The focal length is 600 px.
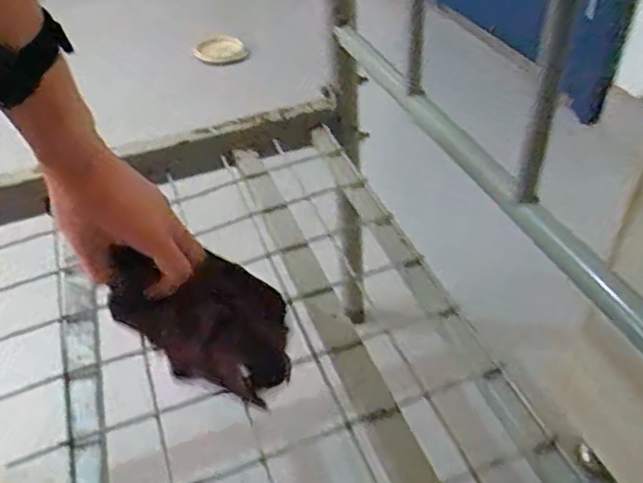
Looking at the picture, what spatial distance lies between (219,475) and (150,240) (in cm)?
18.5

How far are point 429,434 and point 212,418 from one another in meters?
0.156

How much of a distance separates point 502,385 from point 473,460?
6.6 centimetres

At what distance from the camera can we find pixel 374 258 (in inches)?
21.81

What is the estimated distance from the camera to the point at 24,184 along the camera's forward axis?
25.08 inches

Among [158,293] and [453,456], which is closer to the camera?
[453,456]

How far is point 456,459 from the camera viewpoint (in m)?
0.400

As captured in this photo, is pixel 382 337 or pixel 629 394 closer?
pixel 382 337

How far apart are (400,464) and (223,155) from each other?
41.1 centimetres

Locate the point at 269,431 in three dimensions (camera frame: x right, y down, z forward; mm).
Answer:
(-37, 136, 430)

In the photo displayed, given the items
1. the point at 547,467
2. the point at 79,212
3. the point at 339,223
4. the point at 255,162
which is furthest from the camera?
the point at 255,162

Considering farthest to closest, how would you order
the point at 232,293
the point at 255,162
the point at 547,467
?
the point at 255,162, the point at 232,293, the point at 547,467

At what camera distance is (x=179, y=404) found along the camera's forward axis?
448mm

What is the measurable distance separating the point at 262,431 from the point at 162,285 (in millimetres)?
142

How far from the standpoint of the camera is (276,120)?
70.4cm

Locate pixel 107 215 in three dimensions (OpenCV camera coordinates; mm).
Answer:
(-163, -20, 461)

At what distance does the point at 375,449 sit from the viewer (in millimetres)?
411

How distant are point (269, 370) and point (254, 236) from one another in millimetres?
160

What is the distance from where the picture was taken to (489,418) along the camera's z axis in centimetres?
42.0

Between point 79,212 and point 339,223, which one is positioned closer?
point 79,212

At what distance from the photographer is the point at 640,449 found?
629 mm

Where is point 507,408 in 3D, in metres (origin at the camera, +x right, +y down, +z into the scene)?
(0.132, 0.118, 0.427)

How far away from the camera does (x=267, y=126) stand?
2.302 ft
